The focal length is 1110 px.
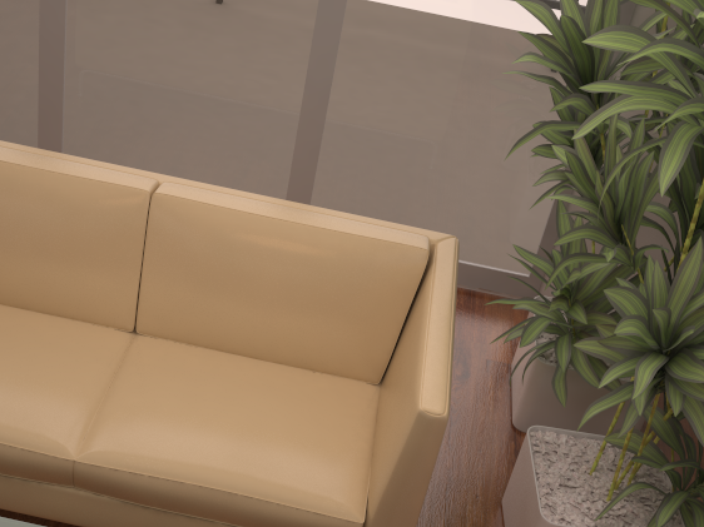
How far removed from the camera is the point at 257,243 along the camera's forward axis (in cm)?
312

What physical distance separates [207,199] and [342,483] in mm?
892

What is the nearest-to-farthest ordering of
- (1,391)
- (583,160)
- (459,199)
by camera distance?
1. (583,160)
2. (1,391)
3. (459,199)

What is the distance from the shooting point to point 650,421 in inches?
116

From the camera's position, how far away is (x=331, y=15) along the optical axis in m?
4.04

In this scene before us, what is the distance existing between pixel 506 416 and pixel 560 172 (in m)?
0.87

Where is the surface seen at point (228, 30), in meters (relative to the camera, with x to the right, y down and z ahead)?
(-0.45, -0.85, 4.11)

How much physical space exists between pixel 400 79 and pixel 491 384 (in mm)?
1169

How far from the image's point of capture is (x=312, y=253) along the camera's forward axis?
10.2ft

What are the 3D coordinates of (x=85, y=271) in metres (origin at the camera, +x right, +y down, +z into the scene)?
(-0.77, 0.02, 3.19)

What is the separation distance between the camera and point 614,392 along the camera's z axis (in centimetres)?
280

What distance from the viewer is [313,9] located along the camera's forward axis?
159 inches

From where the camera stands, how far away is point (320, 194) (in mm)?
4416

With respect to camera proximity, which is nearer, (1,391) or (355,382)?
(1,391)

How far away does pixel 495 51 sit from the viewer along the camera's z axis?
405 centimetres

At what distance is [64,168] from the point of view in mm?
3144

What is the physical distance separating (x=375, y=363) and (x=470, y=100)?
1.32 m

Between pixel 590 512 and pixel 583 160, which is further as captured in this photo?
pixel 590 512

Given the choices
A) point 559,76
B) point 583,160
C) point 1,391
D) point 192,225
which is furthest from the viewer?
point 559,76

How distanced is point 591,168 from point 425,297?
1.91ft

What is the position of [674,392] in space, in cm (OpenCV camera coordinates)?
(77, 31, 267)

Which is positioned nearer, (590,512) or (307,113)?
(590,512)

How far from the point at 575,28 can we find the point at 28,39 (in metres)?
2.17
